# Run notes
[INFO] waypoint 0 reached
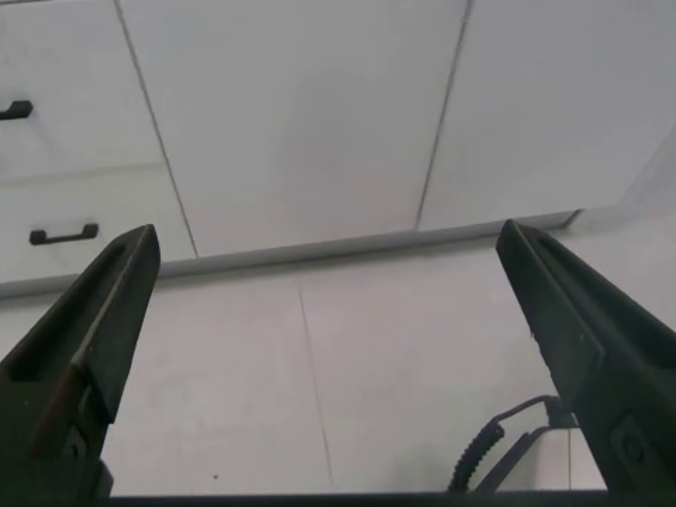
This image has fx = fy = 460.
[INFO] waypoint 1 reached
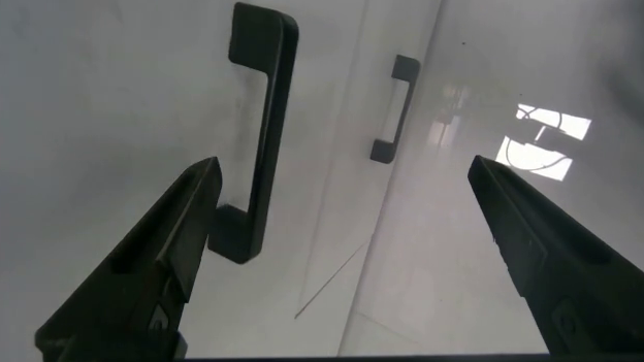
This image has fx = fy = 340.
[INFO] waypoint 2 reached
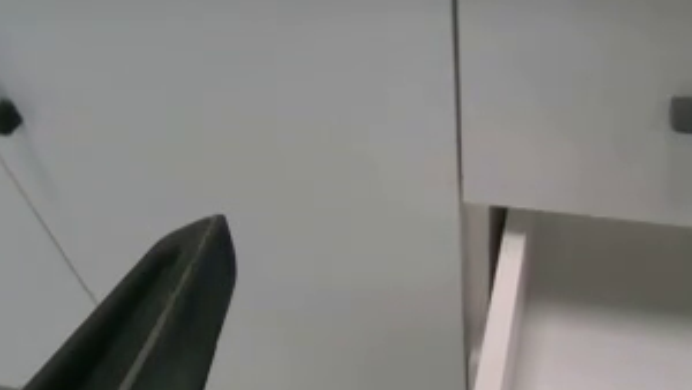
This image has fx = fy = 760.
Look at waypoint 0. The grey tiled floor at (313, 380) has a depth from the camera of 29 in.
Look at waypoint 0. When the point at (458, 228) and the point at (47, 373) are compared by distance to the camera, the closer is the point at (47, 373).
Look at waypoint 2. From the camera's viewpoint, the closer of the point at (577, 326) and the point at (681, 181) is the point at (681, 181).
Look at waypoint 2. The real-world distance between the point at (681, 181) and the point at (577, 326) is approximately 9 in.
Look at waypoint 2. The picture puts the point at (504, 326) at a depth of 21 in.
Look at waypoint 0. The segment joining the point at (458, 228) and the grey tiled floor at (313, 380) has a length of 16 in.
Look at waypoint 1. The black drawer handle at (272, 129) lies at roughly 5 in from the camera.
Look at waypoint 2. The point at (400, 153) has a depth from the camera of 22 in.
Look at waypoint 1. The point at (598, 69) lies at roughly 16 in from the camera.
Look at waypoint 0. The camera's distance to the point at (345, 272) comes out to 35 in.
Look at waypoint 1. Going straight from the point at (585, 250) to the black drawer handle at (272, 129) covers 4 in.
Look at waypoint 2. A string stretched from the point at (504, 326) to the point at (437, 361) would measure 9 in.
